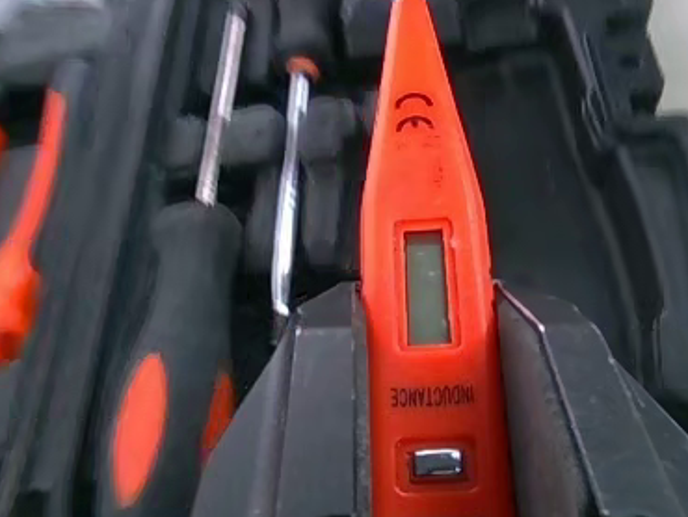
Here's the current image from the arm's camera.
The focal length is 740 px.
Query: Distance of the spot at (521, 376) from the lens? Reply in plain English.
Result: Relative to the camera, the spot at (521, 376) sits at a depth of 79 millimeters.
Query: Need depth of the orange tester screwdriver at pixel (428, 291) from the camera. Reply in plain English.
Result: The orange tester screwdriver at pixel (428, 291) lies at roughly 90 millimeters from the camera.
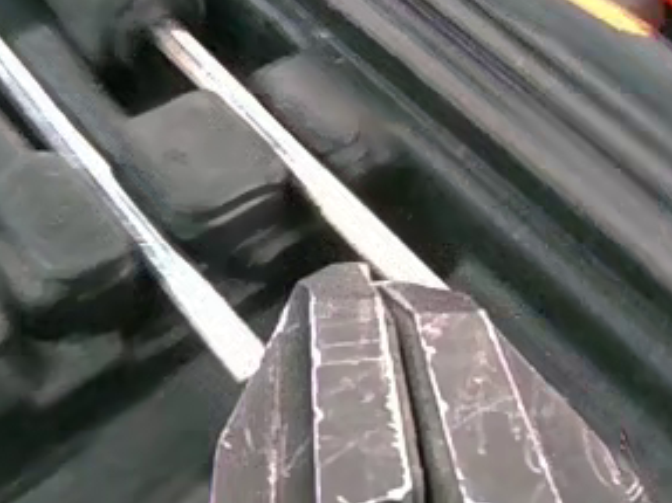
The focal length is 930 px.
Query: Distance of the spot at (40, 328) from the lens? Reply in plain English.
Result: Relative to the camera, the spot at (40, 328) sits at a depth of 112 millimeters.
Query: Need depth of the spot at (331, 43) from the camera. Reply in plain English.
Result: The spot at (331, 43) lies at roughly 138 millimeters from the camera.
